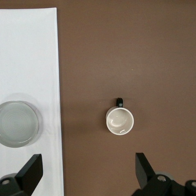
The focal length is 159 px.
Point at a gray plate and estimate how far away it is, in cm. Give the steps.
Pixel: (14, 123)
Edges: (12, 101), (15, 147)
Span in pixels = √((15 − 12)² + (147 − 101)²) = 46 px
True span ≈ 18.3 cm
Depth = focal length × true span ÷ span in pixels = 159 × 18.3 ÷ 46 = 63.3 cm
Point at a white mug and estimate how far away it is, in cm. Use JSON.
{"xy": [119, 120], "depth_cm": 61.7}
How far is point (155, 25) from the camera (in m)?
0.595
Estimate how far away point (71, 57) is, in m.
0.602
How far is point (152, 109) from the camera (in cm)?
62.0
